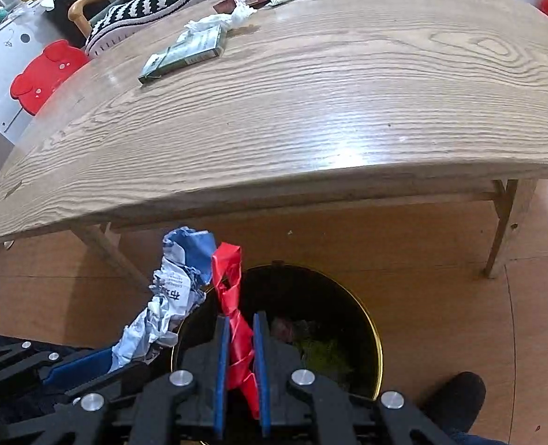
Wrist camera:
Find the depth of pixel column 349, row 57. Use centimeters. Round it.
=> Roughly 20 centimeters from the viewpoint.
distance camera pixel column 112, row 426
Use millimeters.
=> 53 millimeters from the camera.
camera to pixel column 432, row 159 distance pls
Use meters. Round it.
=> Depth: 0.14 meters.
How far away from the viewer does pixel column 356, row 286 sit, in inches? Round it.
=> Looks like 22 inches.
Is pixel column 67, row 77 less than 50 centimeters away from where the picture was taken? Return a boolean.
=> False
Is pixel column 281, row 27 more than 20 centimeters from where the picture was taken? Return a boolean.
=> True
